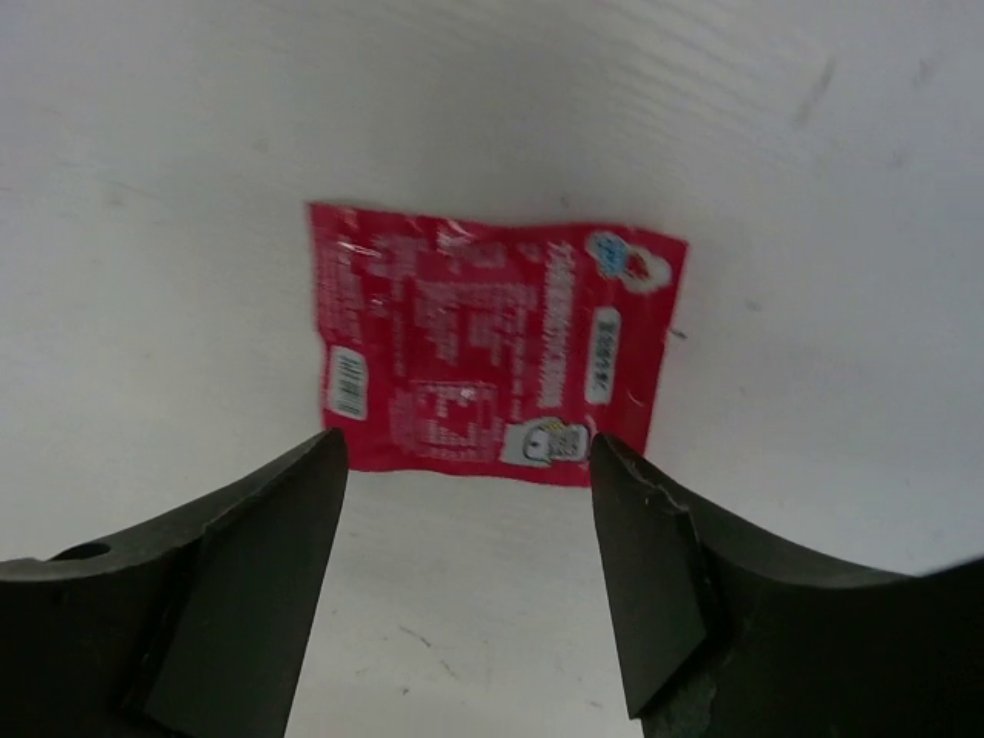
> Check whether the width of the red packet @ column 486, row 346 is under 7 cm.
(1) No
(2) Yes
1
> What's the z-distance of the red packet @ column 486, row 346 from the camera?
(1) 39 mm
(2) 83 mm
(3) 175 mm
3
